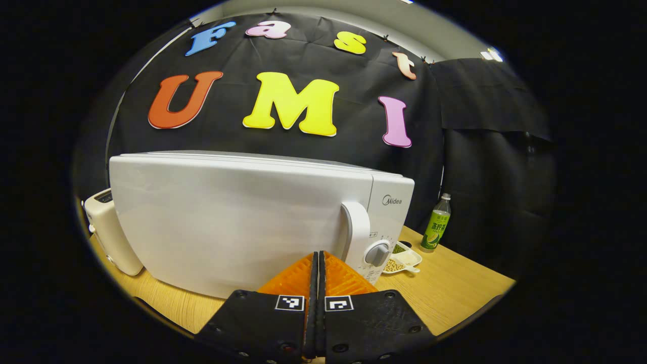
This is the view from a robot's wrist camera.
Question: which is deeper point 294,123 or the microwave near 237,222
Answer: point 294,123

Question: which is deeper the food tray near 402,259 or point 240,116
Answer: point 240,116

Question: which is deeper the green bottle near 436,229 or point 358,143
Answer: point 358,143

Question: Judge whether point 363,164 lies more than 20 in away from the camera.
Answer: yes

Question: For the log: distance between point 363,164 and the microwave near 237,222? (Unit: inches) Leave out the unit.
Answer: 22.6

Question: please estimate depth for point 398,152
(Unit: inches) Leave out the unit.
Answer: 26.3

